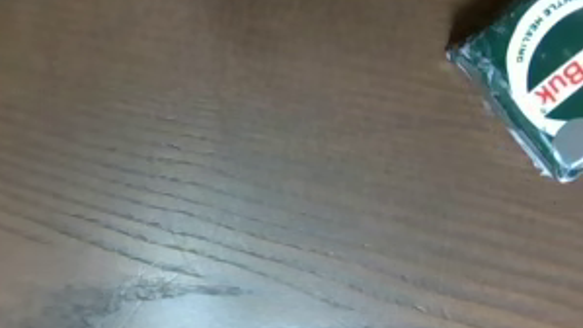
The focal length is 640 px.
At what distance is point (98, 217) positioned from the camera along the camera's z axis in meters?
0.270

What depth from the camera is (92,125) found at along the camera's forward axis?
0.265 meters

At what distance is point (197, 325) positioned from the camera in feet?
0.908

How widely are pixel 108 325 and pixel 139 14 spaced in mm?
138

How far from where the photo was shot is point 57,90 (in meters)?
0.263

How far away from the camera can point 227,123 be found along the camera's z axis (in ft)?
0.870

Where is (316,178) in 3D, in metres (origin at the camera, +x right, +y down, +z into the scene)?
(0.009, 0.006, 0.268)

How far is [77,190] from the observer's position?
0.882 feet

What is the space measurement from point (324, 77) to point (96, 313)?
0.474 ft

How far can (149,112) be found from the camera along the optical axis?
0.264 meters

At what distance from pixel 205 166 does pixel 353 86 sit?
0.069 metres

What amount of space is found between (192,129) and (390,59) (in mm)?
84

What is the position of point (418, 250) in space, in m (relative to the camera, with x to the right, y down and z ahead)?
(0.051, 0.036, 0.272)

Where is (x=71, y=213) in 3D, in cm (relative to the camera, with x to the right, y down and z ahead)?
(-9.8, 2.2, 27.0)

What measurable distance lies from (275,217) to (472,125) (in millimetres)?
86

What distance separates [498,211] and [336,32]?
97 millimetres

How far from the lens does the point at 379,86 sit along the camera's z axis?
26.3 centimetres

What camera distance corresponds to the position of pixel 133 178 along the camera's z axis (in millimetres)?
268
